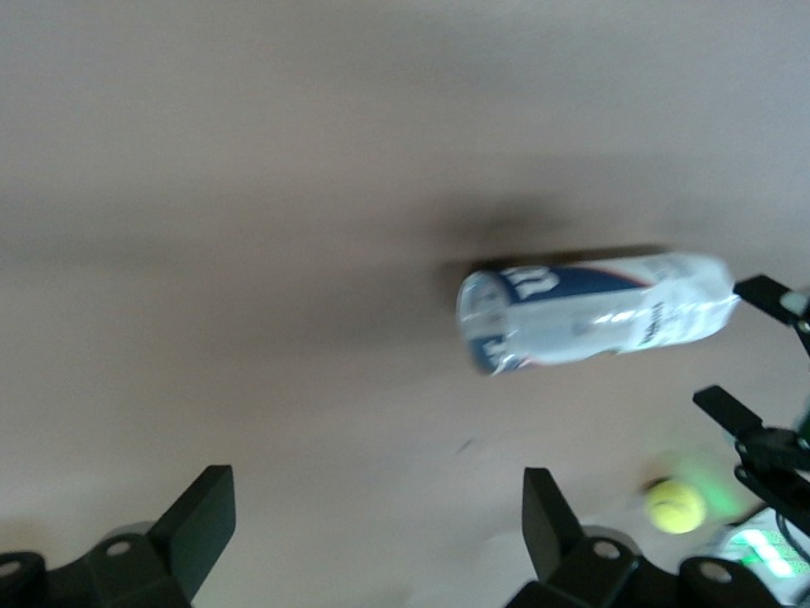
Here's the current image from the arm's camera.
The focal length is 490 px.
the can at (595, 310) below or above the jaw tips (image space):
above
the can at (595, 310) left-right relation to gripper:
right
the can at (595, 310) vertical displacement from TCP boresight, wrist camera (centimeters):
up by 4.5
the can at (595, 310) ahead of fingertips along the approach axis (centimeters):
18.4
